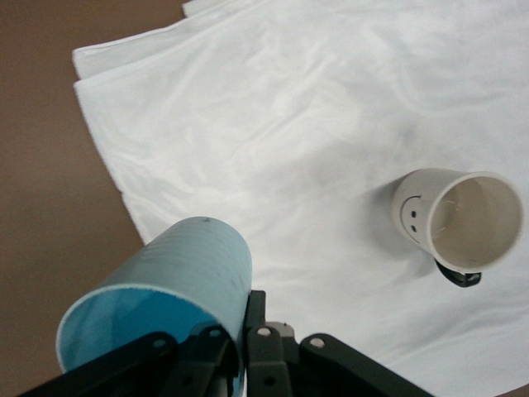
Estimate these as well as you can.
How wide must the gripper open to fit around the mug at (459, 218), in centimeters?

Roughly 11.1 centimeters.

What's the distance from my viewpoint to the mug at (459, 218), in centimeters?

It's about 35.4 centimeters away.

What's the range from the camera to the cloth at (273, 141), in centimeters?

Roughly 34.1 centimeters.

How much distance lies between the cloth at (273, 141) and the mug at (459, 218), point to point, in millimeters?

Somewhere around 224 millimeters.

